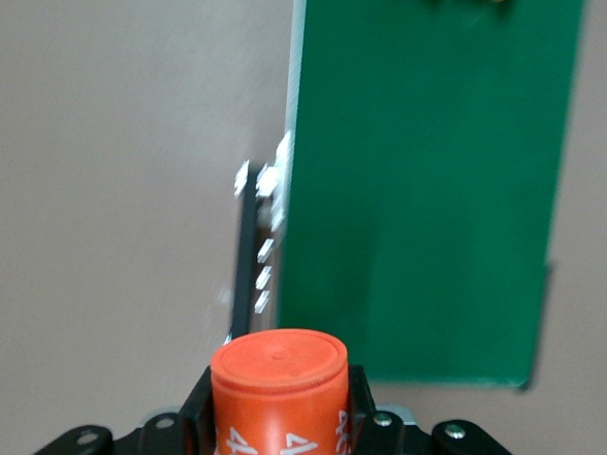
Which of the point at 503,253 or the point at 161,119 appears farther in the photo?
the point at 161,119

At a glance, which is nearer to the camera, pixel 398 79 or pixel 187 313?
pixel 398 79

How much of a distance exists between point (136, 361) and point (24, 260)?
0.336 ft

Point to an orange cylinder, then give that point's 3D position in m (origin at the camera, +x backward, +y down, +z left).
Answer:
(279, 405), at (-0.106, 0.048, 0.006)

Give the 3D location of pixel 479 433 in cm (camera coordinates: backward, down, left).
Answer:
(-10.4, 5.5, -4.7)

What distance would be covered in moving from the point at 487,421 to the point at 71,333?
1.029 feet

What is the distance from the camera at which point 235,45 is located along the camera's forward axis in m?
0.267

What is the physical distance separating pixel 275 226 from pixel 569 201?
0.221m

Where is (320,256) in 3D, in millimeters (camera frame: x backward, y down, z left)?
(-213, 15, -9)

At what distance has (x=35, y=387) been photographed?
28.1cm

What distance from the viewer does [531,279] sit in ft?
0.716

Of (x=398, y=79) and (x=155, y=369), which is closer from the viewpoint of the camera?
(x=398, y=79)

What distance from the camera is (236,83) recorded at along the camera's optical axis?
0.883 ft

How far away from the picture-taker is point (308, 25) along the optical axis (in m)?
0.202

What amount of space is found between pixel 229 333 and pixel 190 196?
10.2 centimetres

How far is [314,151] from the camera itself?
0.208 m

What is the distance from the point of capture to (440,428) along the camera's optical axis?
10.8cm

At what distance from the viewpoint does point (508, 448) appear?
0.303 metres
